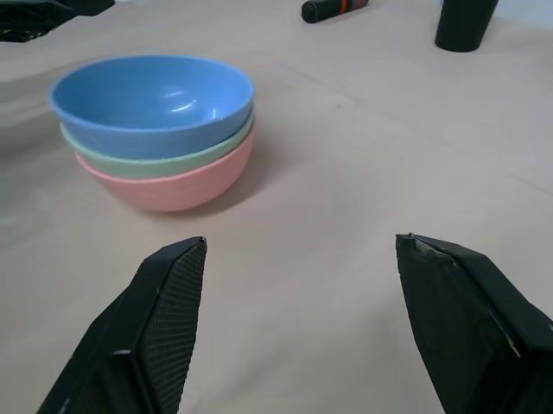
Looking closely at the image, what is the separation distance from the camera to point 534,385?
56mm

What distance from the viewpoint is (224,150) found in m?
0.219

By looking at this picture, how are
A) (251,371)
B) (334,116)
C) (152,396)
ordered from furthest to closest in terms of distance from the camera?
(334,116) → (251,371) → (152,396)

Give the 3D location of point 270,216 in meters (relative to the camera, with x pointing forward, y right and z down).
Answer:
(0.257, -0.001, 0.007)

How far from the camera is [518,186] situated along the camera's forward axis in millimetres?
276

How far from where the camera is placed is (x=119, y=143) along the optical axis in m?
0.196

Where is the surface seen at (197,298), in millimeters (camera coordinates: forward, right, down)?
(92, -20, 25)

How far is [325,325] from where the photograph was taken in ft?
0.594

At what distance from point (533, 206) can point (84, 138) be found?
32.2 centimetres

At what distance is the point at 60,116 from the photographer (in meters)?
0.209

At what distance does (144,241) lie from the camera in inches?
9.72

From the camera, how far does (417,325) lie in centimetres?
8.4

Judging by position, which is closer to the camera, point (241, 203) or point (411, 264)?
point (411, 264)

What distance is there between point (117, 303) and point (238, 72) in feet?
0.759

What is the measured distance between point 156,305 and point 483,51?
1.823ft

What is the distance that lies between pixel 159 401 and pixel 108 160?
0.569 ft

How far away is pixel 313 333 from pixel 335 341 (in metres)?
0.013

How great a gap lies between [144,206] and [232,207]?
6.5cm

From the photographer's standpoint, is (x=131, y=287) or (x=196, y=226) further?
(x=196, y=226)

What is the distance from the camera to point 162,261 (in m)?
0.076

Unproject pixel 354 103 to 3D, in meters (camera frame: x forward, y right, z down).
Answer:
(0.375, 0.091, -0.115)

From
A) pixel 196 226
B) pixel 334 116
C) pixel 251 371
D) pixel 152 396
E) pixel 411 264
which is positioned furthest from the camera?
pixel 334 116

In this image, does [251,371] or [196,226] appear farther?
[196,226]
